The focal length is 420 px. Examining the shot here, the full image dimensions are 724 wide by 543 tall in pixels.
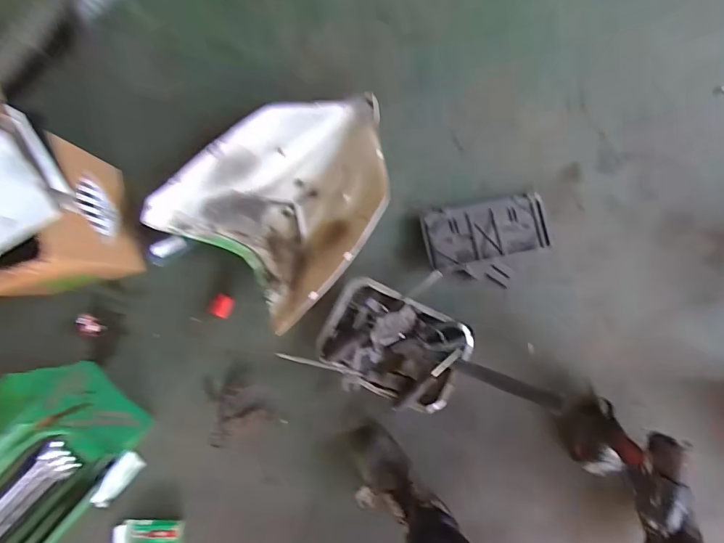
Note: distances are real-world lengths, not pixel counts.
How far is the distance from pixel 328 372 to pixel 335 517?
1.129 feet

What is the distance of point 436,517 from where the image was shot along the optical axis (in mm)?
781

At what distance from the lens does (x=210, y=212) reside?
0.901 metres

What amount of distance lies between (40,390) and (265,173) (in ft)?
2.020

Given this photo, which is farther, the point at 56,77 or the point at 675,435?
the point at 56,77

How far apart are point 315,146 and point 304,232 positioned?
0.194 m

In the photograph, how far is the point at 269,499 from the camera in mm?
949

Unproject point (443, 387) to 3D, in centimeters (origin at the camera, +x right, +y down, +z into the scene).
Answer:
(17.5, 24.9, 90.4)

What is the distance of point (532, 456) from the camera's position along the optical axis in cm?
99.8

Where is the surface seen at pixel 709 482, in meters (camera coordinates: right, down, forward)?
(0.777, 0.471, 0.940)

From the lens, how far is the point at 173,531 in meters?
0.884

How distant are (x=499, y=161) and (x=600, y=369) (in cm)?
51.7

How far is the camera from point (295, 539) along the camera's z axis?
3.135 feet

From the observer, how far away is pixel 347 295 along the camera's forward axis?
915mm

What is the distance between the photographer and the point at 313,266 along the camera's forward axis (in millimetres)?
899

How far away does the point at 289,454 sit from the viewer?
3.151ft

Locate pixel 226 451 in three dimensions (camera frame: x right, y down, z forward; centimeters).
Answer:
(-29.4, 39.0, 91.4)

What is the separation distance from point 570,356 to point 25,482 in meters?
1.058

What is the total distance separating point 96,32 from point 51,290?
0.671 metres
